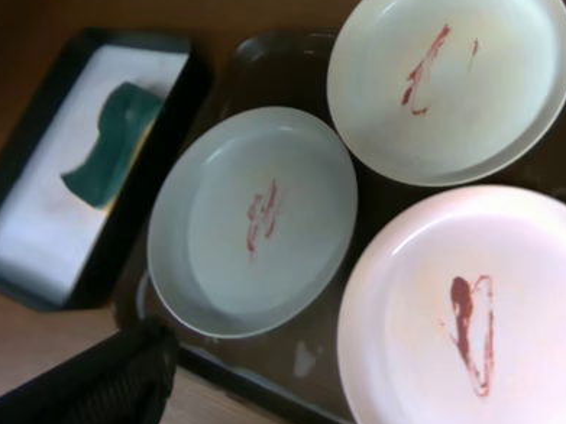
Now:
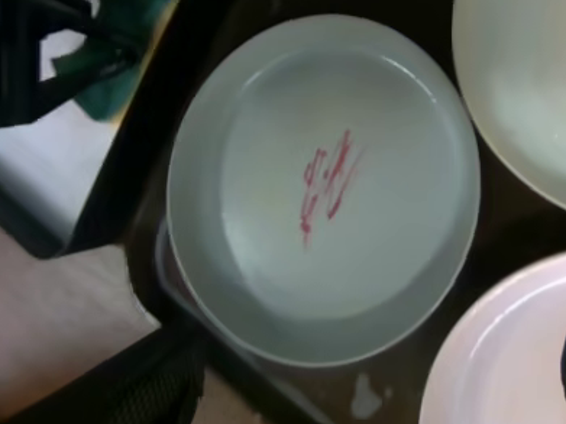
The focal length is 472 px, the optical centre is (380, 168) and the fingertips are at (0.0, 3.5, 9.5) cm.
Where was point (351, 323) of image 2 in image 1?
[287, 305]
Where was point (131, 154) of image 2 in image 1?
[117, 229]
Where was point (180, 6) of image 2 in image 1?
[158, 119]
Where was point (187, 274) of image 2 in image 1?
[166, 301]
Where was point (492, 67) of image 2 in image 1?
[357, 117]
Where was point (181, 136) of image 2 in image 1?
[159, 202]
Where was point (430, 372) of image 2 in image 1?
[341, 305]
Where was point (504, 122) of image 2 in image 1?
[371, 147]
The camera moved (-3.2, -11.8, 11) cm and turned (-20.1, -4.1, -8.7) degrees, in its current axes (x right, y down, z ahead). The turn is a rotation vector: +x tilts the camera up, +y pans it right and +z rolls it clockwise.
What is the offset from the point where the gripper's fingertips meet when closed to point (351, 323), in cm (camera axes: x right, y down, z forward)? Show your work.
In image 1: (287, 305)
Lens distortion: small
Corrected for the turn = (287, 305) rotated by (20.1, 4.1, 8.7) degrees = (318, 123)
Parallax in y = 123 - 323 = -200 px
Pixels from centre = 123 - 168 = -45 px
Depth = (focal length * move down - pixels from centre * move ahead) / parallax = (472 * (-11.8) - (-45) * 11) / (-200) = (-5569.6 - (-495)) / (-200) = -5074.6 / (-200) = 25.4 cm
Right of the camera = (x - centre x) * depth / focal length = (351 - 380) * 25.4 / 472 = -1.6 cm
Down from the camera = (y - centre y) * depth / focal length = (323 - 168) * 25.4 / 472 = 8.3 cm
Offset = (right, down, depth) - fingertips = (-1.6, 8.3, 25.4) - (0.0, 3.5, 9.5) = (-1.6, 4.8, 15.9) cm
Between the fingers? no
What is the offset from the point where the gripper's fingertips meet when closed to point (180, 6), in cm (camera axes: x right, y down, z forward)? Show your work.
In image 1: (158, 119)
Lens distortion: small
Corrected for the turn = (158, 119) rotated by (20.1, 4.1, 8.7) degrees = (199, -93)
Parallax in y = -93 - 6 = -99 px
Pixels from centre = -93 - 168 = -261 px
Depth = (focal length * move down - pixels from centre * move ahead) / parallax = (472 * (-11.8) - (-261) * 11) / (-99) = (-5569.6 - (-2871)) / (-99) = -2698.6 / (-99) = 27.3 cm
Right of the camera ≈ -11.7 cm
Down from the camera ≈ -9.5 cm
Offset = (right, down, depth) - fingertips = (-11.7, -9.5, 27.3) - (0.0, 3.5, 9.5) = (-11.7, -13.0, 17.8) cm
Between the fingers? no
